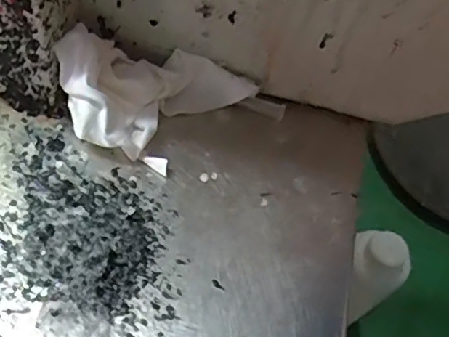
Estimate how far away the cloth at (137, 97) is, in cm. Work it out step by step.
Endpoints: (56, 42), (255, 94)
True size ~ 9.8 cm
Size in pixels = sqrt((255 - 56)**2 + (94 - 42)**2) = 206 px
Focal length ~ 580 px
Depth = focal length * true size / size in pixels = 580 * 9.8 / 206 = 27.6 cm
